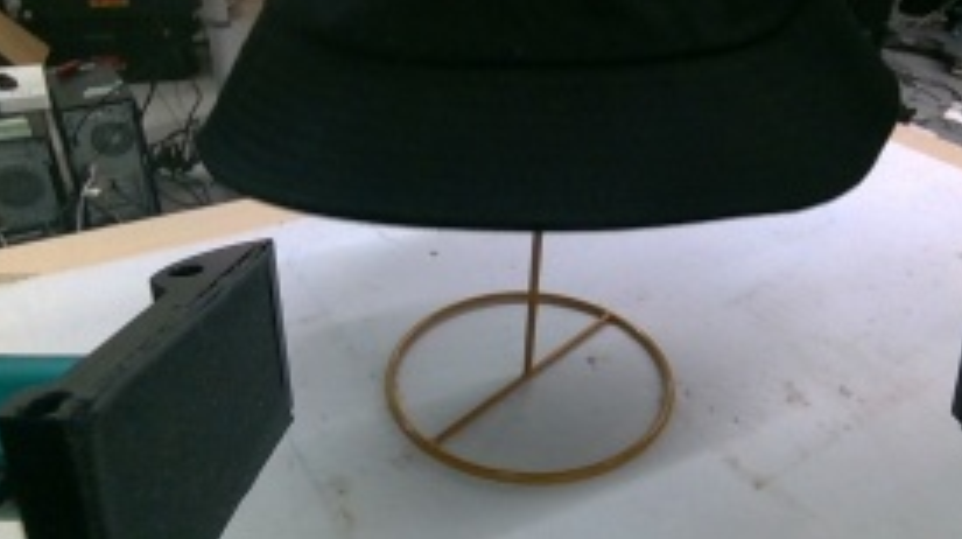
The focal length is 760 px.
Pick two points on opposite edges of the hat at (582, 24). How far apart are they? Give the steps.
True span ≈ 24.5 cm
Edge pixels: (257, 24), (851, 24)
Span in pixels = 851 - 257 = 594 px
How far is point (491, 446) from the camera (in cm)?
38.6
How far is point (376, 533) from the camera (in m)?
0.34
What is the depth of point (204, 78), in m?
2.82
